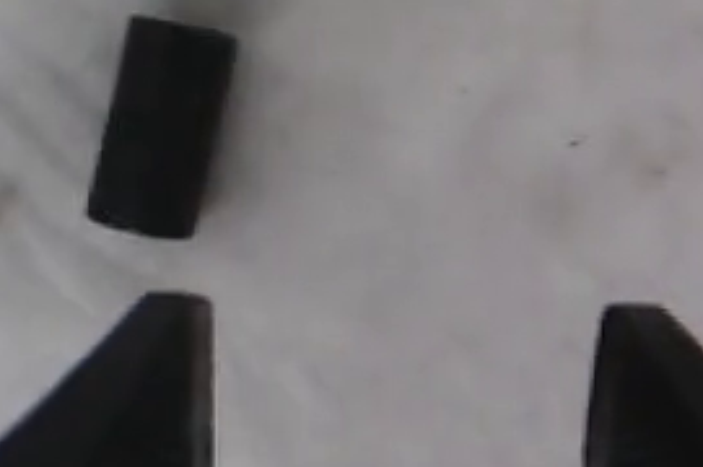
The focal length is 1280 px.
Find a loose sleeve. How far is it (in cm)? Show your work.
Position in the image: (162, 128)
Opposite edges: (138, 234), (186, 27)
Size in pixels = √((186 − 138)² + (234 − 27)²) = 212 px
Physical size ≈ 3.3 cm
Distance from the camera = focal length × physical size / size in pixels = 1280 × 3.3 / 212 = 19.9 cm
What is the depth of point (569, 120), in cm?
21.3
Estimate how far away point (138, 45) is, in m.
0.20
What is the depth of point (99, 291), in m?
0.21
